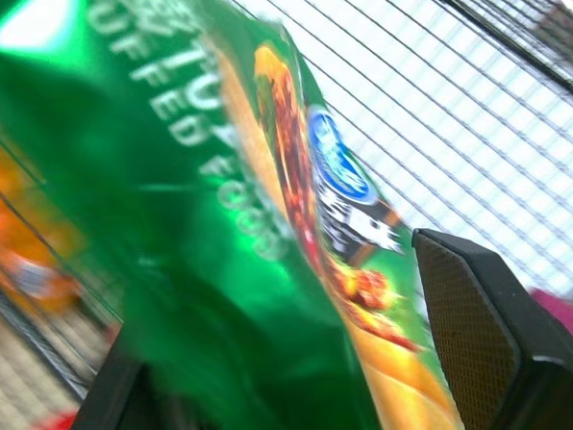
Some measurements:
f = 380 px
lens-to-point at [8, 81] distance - 2.5 in
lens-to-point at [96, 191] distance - 2.6 in
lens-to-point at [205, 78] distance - 2.7 in
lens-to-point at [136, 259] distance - 2.6 in
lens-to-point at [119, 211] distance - 2.6 in
